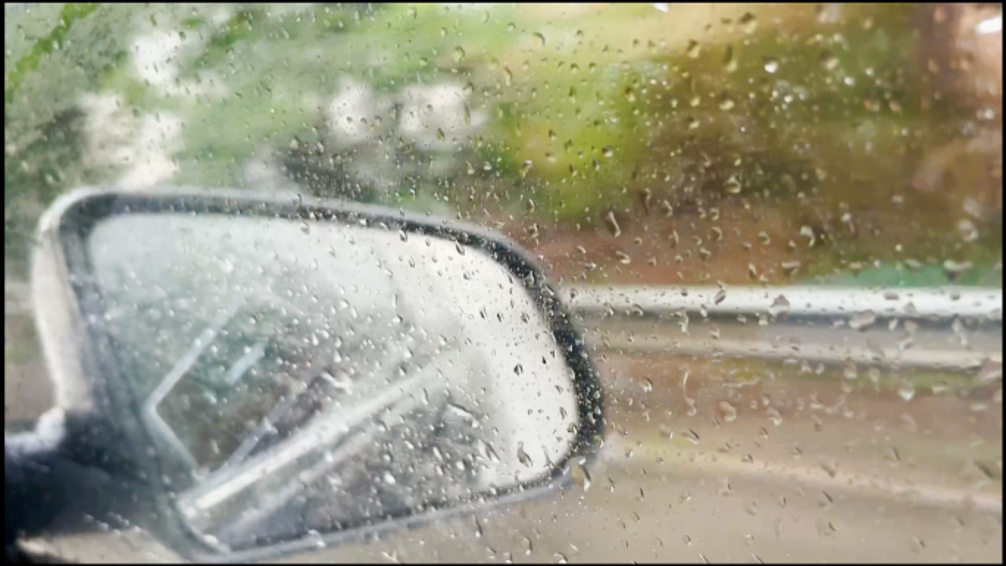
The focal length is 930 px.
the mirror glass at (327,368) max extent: 0.168 m
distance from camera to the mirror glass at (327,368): 0.324 m
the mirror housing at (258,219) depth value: 0.329 m
